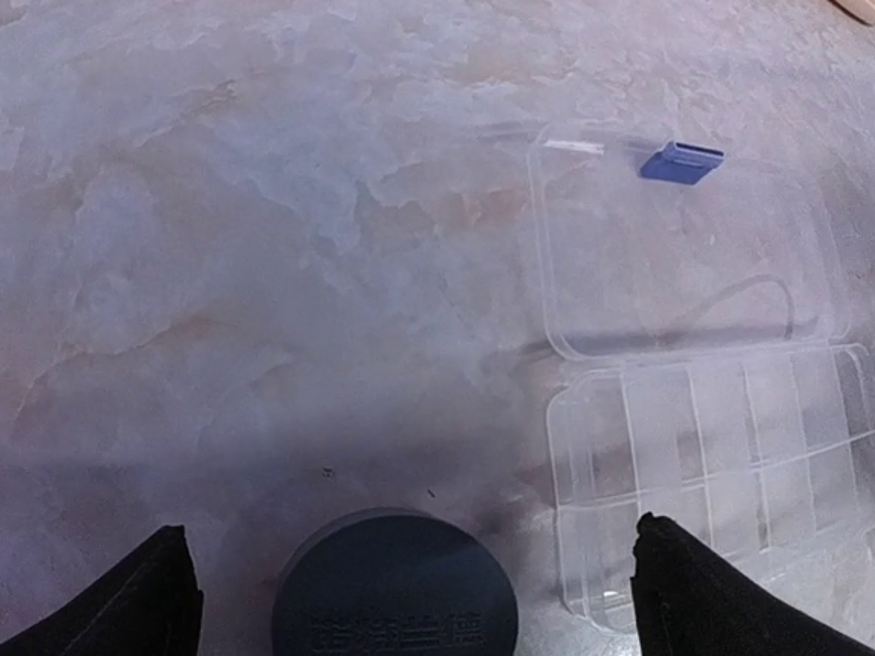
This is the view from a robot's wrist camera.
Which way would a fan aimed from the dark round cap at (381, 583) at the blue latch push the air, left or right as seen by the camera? right
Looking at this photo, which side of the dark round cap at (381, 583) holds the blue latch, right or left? right
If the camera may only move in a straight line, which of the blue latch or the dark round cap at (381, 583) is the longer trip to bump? the blue latch
